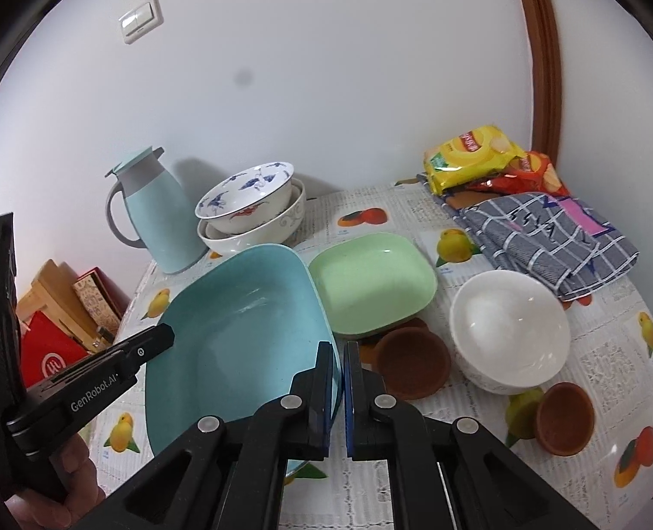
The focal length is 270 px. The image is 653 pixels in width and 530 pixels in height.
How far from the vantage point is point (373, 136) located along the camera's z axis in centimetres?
47.9

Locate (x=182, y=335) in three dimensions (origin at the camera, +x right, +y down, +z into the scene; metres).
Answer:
(-0.110, 0.052, 0.175)

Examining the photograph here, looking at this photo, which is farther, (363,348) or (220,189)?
(220,189)

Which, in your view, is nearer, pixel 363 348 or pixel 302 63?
pixel 363 348

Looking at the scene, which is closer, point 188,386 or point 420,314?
point 188,386

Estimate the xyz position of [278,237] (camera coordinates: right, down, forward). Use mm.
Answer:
(-72, -42, 393)

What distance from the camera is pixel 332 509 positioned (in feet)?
0.50

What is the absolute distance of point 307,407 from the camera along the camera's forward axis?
0.07 m

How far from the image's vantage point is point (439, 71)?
0.39 m

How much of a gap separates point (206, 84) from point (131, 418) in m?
0.57

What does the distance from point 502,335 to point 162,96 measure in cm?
67.6

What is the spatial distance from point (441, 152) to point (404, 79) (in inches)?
6.58

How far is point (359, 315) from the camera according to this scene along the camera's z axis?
29.9 cm

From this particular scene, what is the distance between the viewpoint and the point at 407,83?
16.07 inches

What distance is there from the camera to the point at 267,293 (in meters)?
0.18

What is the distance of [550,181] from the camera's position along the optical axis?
1.058 ft

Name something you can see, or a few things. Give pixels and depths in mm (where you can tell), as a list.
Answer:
- folded checked cloth [548,243]: 265 mm
- pale blue jug [156,217]: 395 mm
- smooth white bowl [511,329]: 226 mm
- red carton [48,355]
- green plate [376,282]: 329 mm

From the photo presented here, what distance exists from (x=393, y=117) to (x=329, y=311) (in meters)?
0.40
